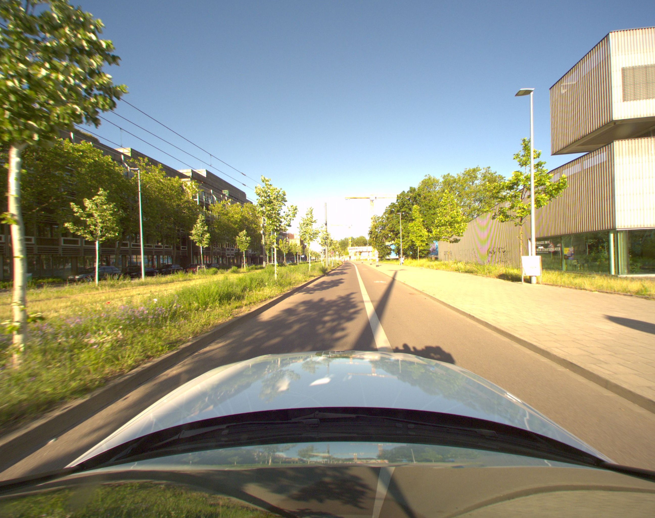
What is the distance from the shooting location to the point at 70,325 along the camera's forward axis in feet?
14.4

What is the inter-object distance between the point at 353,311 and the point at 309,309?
133 cm

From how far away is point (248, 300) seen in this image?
8.23 meters

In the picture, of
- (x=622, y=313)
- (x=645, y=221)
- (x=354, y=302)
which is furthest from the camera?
(x=645, y=221)

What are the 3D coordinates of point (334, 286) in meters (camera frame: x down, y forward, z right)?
(1.57, 13.60, 0.14)

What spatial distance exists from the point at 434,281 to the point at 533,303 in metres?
6.86

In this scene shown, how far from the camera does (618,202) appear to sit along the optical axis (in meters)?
13.6

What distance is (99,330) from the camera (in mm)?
4535

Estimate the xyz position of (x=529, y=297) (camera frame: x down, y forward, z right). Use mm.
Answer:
(1263, 7846, 6302)

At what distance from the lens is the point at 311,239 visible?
23.2 meters

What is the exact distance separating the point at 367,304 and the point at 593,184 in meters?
17.2

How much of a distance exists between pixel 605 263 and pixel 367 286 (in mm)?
20468

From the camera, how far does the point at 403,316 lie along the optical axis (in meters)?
6.50

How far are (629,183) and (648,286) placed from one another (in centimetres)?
1060

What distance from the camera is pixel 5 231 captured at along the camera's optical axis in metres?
27.6

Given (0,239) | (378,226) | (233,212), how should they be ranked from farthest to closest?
(378,226)
(233,212)
(0,239)

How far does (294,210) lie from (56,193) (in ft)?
86.6

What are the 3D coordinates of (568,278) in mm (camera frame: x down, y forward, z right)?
(872, 10207, 9866)

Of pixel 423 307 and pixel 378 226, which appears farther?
pixel 378 226

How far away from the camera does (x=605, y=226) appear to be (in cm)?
1426

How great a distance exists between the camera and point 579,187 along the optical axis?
1596cm

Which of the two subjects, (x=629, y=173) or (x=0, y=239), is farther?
(x=0, y=239)
